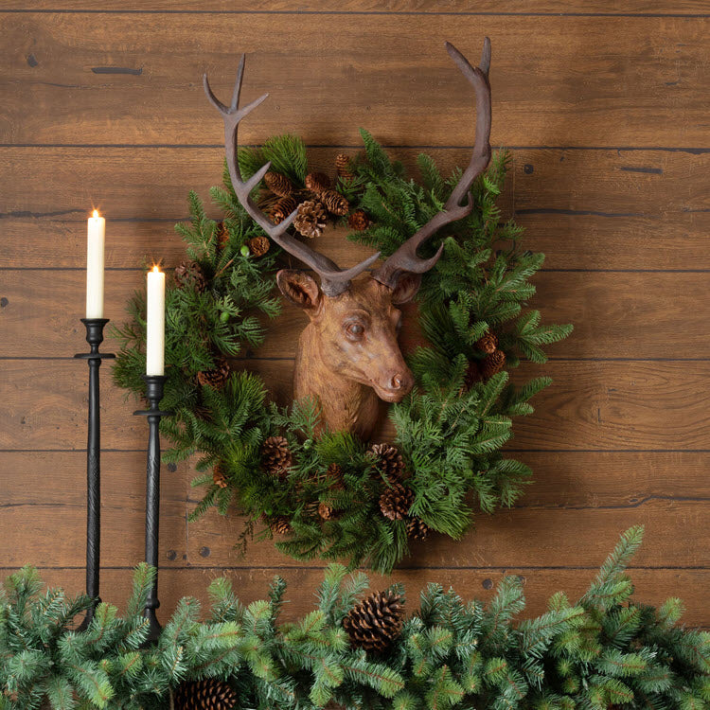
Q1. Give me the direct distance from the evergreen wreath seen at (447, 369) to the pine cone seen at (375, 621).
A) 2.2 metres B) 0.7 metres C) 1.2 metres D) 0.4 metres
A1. D)

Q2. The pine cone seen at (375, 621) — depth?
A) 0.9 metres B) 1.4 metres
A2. B)

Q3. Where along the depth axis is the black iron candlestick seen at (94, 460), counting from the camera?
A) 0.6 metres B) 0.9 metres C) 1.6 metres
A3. C)

